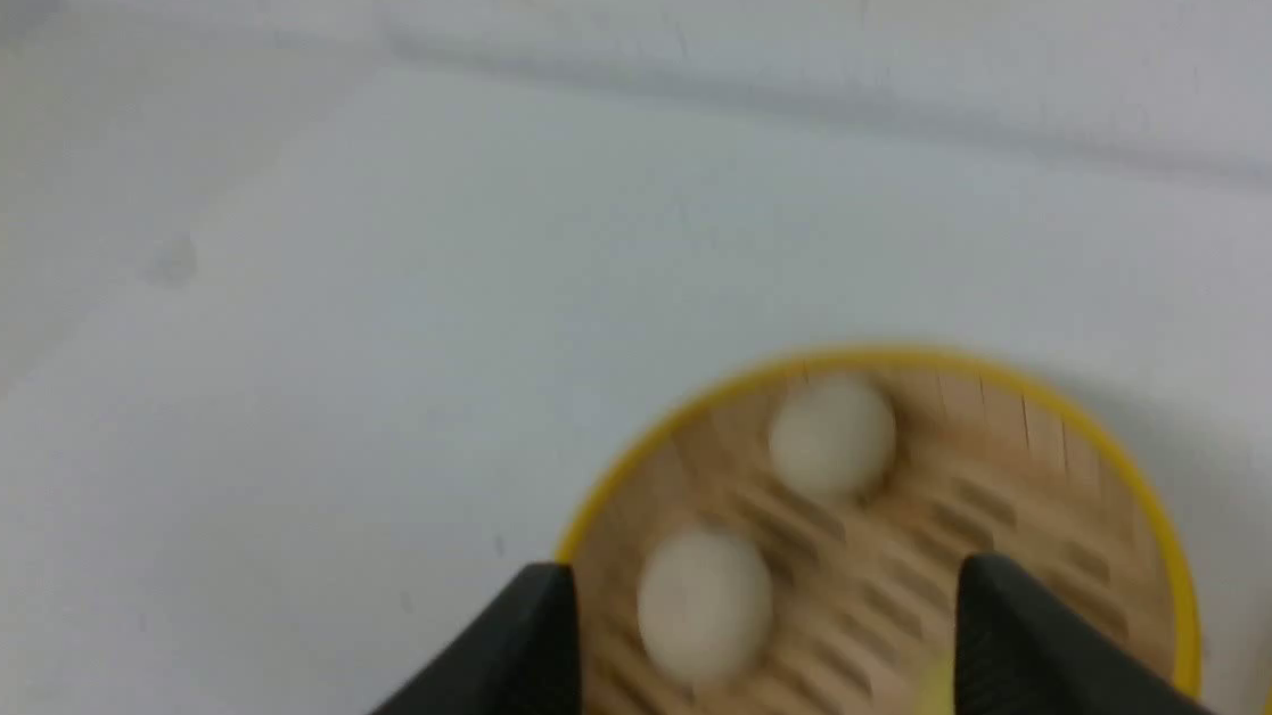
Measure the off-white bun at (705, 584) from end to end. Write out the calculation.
Physical span ≈ 5.5 cm
Endpoints: (705, 528), (705, 683)
Span in pixels = 683 - 528 = 155 px
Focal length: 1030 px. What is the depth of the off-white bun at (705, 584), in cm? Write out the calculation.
Depth = focal length · physical span / span in pixels = 1030 · 5.5 / 155 = 36.5 cm
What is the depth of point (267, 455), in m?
0.584
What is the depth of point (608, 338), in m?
0.577
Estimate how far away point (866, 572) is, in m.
0.400
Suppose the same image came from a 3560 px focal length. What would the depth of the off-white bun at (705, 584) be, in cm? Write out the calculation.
Depth = focal length · physical span / span in pixels = 3560 · 5.5 / 155 = 126.3 cm
